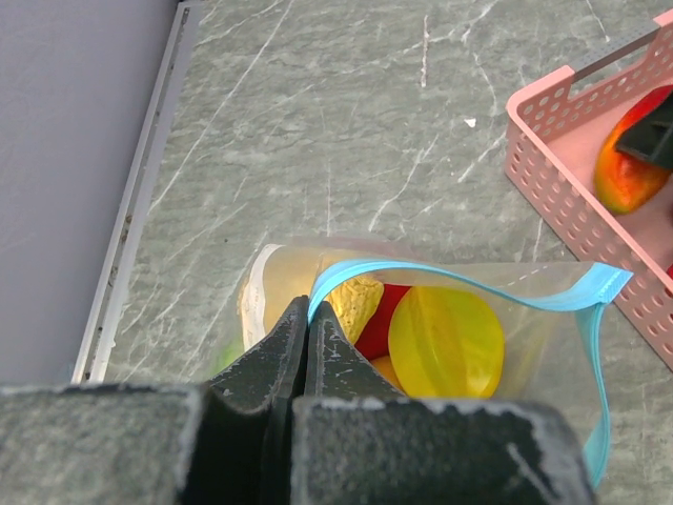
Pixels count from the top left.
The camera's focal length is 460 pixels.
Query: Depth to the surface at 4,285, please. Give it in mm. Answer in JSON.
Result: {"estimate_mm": 374}
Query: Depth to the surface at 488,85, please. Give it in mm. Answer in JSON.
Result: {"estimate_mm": 461}
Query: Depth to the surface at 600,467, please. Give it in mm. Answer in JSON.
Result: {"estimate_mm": 310}
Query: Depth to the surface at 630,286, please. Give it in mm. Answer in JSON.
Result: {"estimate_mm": 322}
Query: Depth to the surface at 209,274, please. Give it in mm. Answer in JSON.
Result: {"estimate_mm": 424}
